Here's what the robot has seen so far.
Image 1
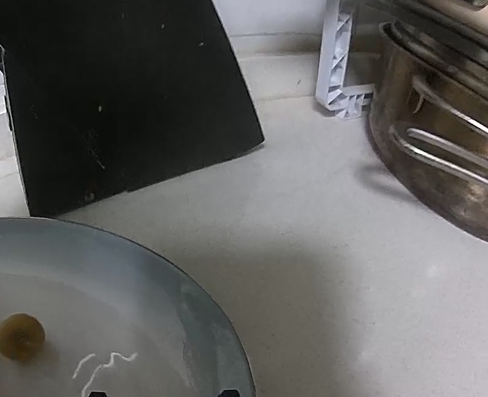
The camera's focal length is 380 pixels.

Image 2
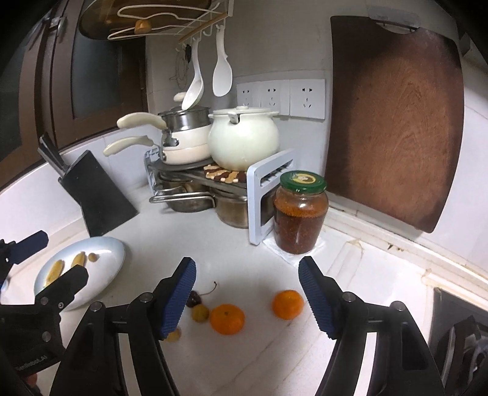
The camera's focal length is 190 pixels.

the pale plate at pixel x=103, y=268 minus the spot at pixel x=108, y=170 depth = -0.153 meters.
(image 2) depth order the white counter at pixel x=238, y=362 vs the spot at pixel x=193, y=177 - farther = The spot at pixel x=193, y=177.
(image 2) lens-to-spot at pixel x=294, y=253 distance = 0.357 meters.
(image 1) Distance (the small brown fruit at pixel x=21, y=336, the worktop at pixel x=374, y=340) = 0.172 meters.
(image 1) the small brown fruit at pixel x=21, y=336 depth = 0.140 meters.
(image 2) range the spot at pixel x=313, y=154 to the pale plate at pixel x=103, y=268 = 0.543 meters.
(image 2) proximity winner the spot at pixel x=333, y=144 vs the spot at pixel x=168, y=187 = The spot at pixel x=333, y=144.
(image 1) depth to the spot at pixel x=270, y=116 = 0.343 meters.
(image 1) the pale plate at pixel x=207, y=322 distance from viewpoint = 0.152 meters.
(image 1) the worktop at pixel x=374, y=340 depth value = 0.179 meters.
